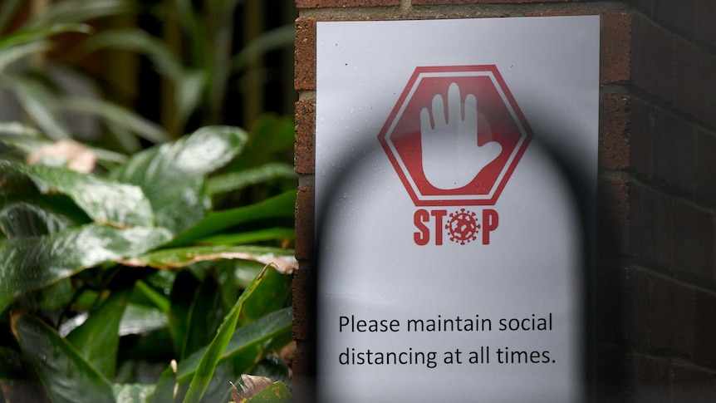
[request] Grasp planning: width of the sign located at (x=452, y=208)?
[reply] 0.27 m
[request] The sign located at (x=452, y=208): how long?
[reply] 0.39 m
[request] Which has the lower depth value, the sign located at (x=452, y=208) or the wet leaf located at (x=214, y=253)?
[reply] the sign
